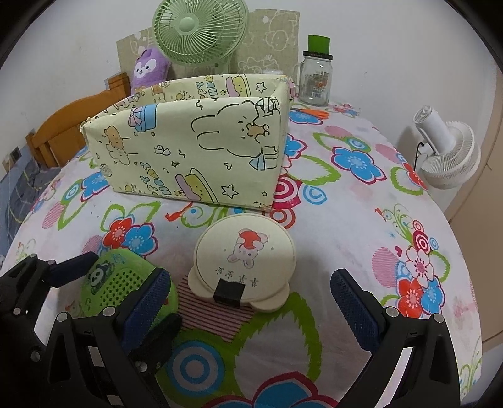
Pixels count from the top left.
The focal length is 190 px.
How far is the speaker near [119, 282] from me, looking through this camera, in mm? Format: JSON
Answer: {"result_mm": 115}
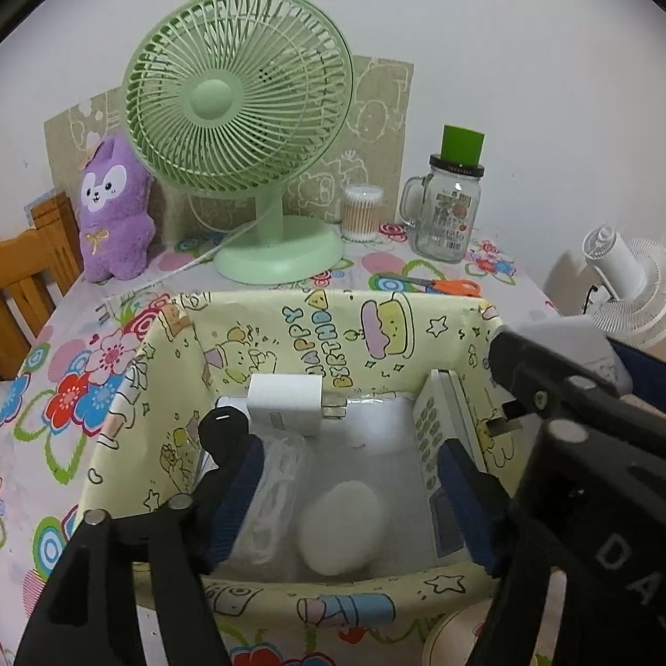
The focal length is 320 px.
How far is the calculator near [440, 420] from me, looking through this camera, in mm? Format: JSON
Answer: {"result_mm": 175}
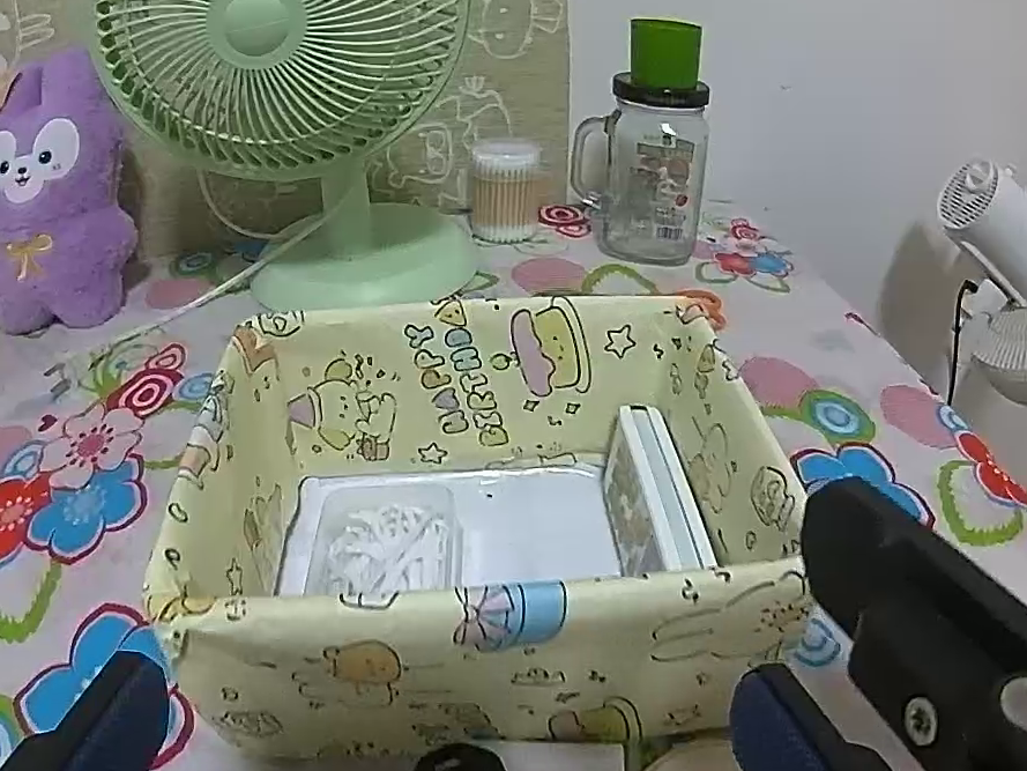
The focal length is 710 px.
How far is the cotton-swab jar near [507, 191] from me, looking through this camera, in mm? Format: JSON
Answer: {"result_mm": 528}
